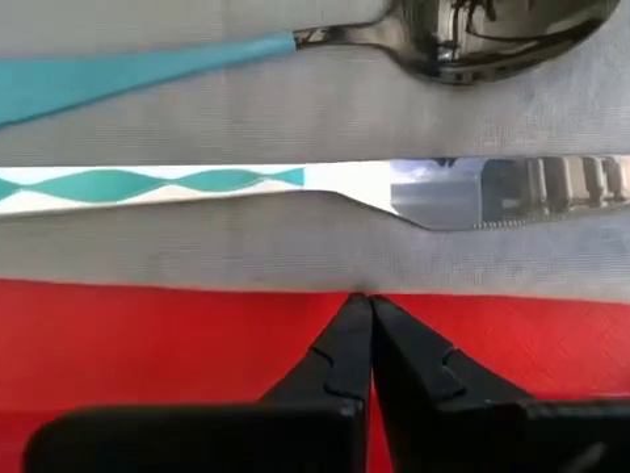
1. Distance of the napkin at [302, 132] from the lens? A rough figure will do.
12 cm
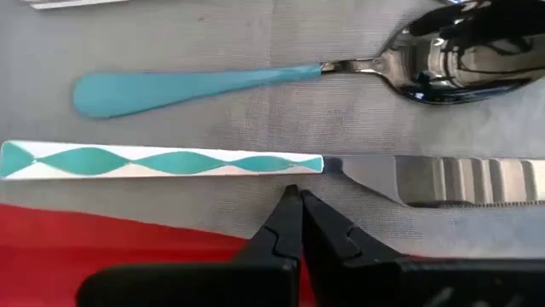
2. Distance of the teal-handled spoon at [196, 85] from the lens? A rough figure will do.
12 cm
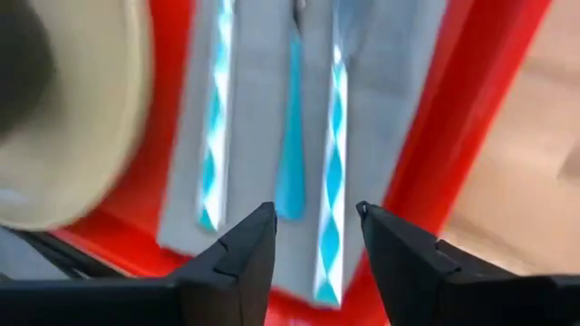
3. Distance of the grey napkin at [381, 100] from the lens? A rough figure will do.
14 cm
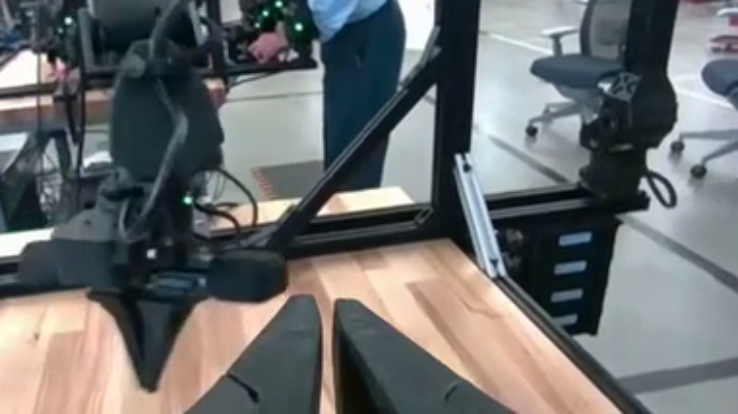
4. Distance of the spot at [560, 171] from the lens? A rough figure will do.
317 cm
